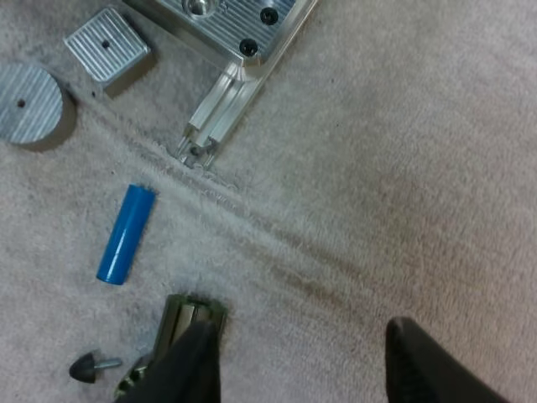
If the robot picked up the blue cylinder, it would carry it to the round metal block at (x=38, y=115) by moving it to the left in the frame.
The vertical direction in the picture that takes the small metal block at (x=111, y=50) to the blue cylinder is down.
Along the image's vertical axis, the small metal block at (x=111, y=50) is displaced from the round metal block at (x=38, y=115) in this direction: up.
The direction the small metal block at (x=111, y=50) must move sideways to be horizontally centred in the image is right.
